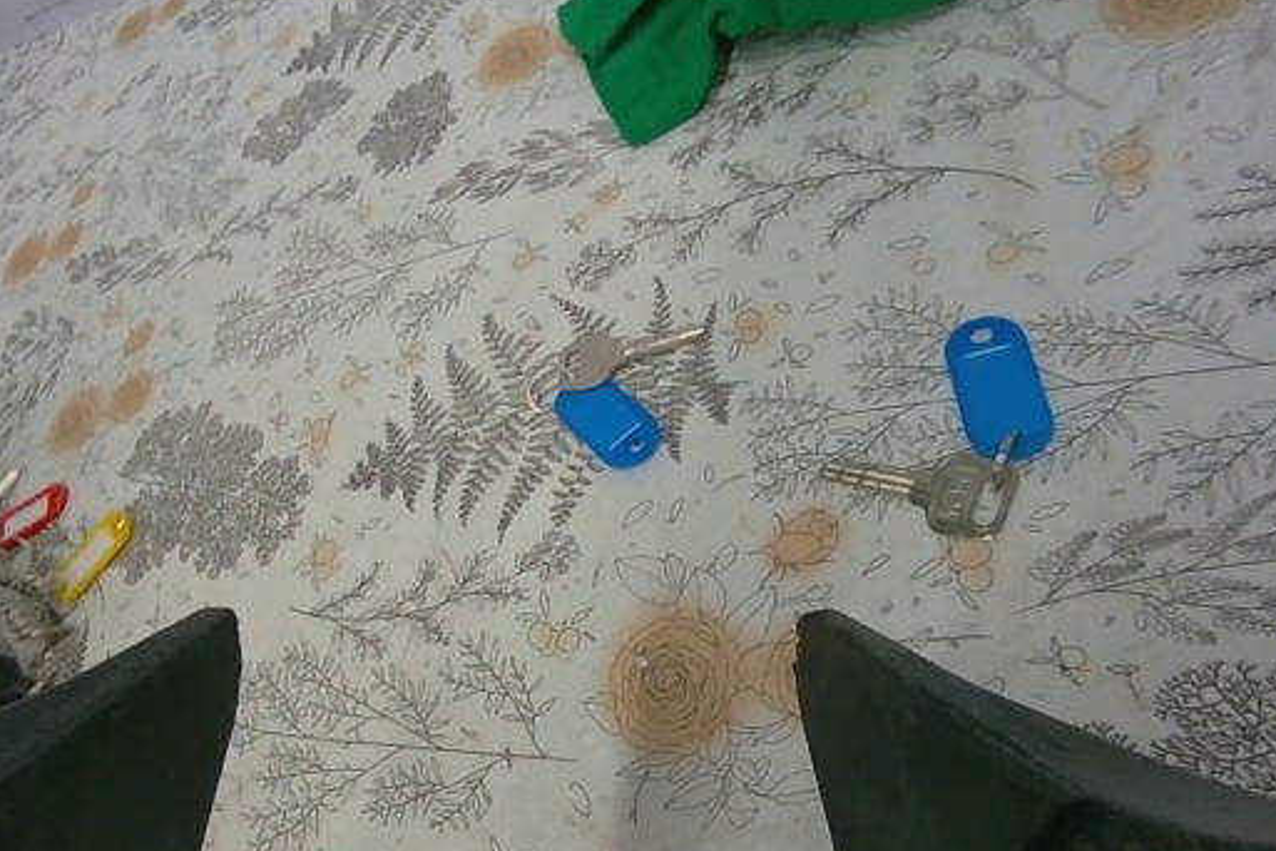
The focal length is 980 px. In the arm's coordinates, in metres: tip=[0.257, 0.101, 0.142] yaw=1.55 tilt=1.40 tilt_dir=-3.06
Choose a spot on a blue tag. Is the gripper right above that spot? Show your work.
Blue tag: pixel (603, 414)
Where the gripper would land: (780, 802)
Gap right in the image ≈ -0.043 m
Gap up in the image ≈ 0.132 m
Image right, in the arm's axes = (cos(yaw), sin(yaw)) = (cos(1.55), sin(1.55)) = (0.021, 1.000)
Image up, in the arm's axes = (-sin(yaw), cos(yaw)) = (-1.000, 0.021)
Move = gap right × image right + gap up × image up = -0.043 × (0.021, 1.000) + 0.132 × (-1.000, 0.021) = (-0.133, -0.040) m
Target = tip + move = (0.257, 0.101) + (-0.133, -0.040) = (0.124, 0.061) m
Distance to move = √((-0.133)² + (-0.040)²) = 0.139 m
Lined up (within 0.02 m)? 0.139 ≥ 0.02, so no
